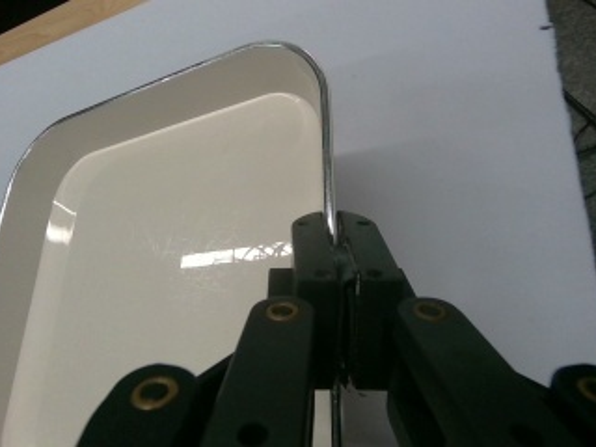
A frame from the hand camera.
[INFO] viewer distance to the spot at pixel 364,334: 76 millimeters
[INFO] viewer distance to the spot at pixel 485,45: 163 millimeters
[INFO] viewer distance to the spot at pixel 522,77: 151 millimeters
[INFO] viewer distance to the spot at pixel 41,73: 337 millimeters
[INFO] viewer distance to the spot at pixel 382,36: 188 millimeters
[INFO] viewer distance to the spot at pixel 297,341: 63 millimeters
